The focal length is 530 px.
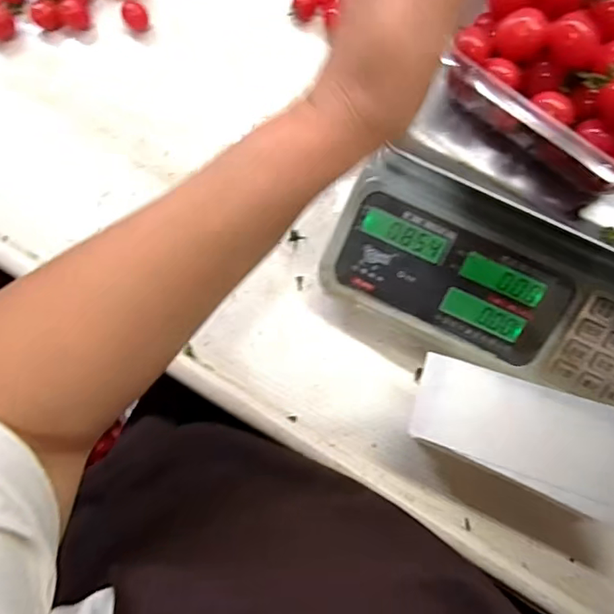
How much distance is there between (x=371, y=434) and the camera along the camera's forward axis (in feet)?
1.476

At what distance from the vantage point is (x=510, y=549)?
42.9 cm

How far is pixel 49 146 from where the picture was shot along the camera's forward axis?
0.487 metres

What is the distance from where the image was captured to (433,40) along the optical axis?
0.216m

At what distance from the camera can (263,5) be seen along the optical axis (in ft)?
1.752

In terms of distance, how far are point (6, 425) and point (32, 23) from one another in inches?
17.34

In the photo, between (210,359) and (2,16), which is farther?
(2,16)

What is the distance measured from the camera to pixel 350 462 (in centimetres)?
43.4

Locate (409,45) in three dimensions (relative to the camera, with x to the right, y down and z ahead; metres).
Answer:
(0.045, -0.113, 0.218)

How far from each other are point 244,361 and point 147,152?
0.215 metres

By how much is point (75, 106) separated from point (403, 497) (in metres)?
0.455

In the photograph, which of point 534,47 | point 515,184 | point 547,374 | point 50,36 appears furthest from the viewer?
point 50,36

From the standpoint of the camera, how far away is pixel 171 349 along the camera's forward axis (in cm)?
29.2

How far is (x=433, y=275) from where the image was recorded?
0.409 metres

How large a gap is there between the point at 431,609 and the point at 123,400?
0.186 m

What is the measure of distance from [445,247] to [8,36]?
0.466 metres

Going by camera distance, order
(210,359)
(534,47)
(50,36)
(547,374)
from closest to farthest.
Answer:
(534,47), (547,374), (210,359), (50,36)

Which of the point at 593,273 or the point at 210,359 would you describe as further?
the point at 210,359

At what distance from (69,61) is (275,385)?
369 millimetres

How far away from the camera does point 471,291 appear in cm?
40.7

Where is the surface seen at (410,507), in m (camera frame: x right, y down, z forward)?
(0.081, 0.154, 0.416)

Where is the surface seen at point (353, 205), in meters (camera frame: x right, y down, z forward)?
(0.037, -0.080, 0.407)

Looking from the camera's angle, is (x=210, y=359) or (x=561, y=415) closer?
(x=561, y=415)
